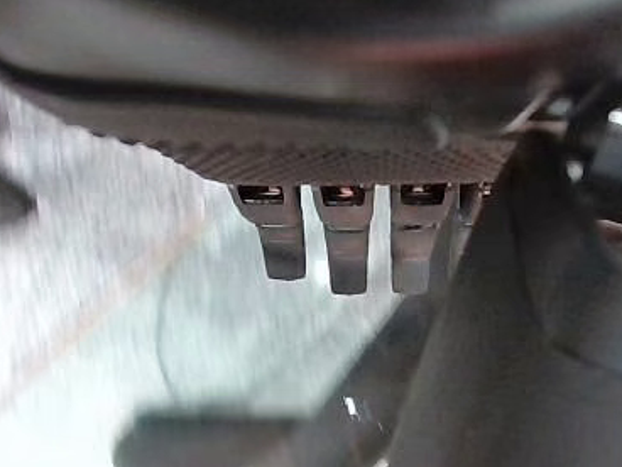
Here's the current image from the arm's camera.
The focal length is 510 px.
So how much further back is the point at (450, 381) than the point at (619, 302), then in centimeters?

2.4

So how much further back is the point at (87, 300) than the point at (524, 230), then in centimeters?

68.6

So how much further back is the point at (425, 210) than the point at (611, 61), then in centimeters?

7.9

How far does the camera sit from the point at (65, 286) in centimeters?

74.0

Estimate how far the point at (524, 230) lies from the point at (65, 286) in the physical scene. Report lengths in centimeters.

76.7

